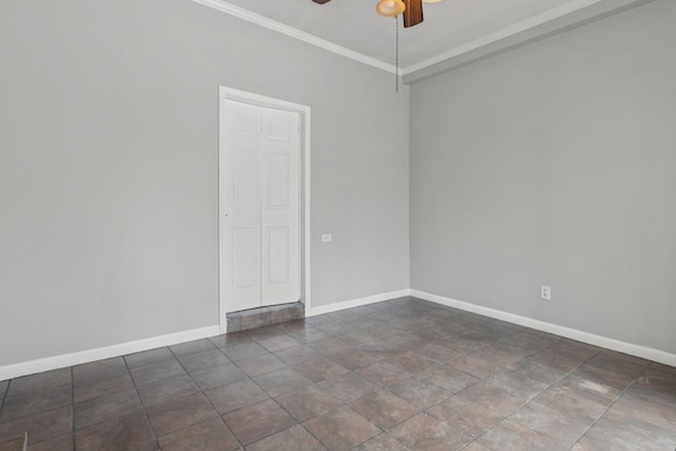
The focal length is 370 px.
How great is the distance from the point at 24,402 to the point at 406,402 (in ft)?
7.90

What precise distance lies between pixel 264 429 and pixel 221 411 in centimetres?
34

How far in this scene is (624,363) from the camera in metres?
2.97

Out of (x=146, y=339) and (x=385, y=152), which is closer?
(x=146, y=339)

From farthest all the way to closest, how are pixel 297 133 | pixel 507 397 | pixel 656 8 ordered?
pixel 297 133 → pixel 656 8 → pixel 507 397

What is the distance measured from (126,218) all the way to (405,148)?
349 cm

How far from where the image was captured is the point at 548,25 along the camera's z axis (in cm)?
350

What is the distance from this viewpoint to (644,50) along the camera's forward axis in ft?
9.93

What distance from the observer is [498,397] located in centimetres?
242

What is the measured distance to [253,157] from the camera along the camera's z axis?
12.9ft

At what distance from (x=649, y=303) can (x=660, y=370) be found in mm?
521

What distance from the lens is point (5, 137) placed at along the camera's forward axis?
2.60 m

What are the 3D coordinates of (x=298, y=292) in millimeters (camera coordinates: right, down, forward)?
(-456, 776, 4288)

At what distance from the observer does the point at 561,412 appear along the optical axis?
225 cm

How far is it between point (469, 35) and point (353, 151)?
5.77 feet

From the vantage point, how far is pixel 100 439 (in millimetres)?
1962

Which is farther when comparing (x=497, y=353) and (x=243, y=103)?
(x=243, y=103)

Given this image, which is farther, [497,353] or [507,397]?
[497,353]

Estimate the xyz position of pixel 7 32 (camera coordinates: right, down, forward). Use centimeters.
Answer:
(-231, -135, 259)

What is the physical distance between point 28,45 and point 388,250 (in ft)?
13.1

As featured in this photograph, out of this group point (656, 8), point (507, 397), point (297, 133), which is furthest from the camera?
point (297, 133)

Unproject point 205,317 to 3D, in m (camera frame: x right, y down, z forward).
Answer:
(-1.25, 0.86, 3.49)

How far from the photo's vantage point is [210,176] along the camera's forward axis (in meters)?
3.47
